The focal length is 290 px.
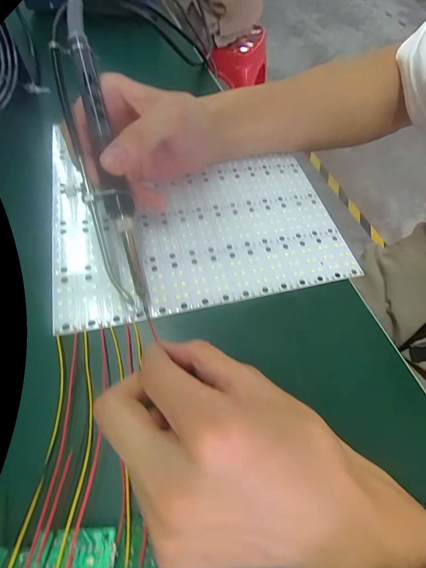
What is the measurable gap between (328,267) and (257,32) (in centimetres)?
126.6

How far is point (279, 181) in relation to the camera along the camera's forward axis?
11.36 inches

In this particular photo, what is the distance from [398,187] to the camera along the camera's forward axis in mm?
1285

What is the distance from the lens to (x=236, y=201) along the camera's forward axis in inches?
10.52

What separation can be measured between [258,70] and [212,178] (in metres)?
1.186

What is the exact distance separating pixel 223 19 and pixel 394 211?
103.1 centimetres

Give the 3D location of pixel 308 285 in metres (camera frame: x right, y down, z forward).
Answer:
(0.076, 0.001, 0.227)

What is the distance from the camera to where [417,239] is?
408mm

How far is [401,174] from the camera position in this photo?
126.0 cm

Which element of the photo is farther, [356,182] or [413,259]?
[356,182]

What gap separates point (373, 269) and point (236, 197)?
23.5 centimetres

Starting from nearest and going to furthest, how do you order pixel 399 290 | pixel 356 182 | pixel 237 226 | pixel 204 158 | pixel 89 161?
pixel 89 161
pixel 237 226
pixel 204 158
pixel 399 290
pixel 356 182

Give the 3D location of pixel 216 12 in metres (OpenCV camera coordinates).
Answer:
(0.011, -0.839, 0.913)

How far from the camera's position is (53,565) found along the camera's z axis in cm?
12.8

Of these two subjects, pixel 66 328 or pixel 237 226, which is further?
pixel 237 226

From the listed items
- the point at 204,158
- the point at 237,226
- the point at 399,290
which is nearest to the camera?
the point at 237,226

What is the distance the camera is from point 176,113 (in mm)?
221

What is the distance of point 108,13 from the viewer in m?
0.299

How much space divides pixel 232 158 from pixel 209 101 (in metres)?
0.057

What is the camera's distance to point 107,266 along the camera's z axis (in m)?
0.194

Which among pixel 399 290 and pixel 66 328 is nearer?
pixel 66 328

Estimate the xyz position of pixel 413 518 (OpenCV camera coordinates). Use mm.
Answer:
(83, 97, 114)

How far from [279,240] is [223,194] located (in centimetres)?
7.0
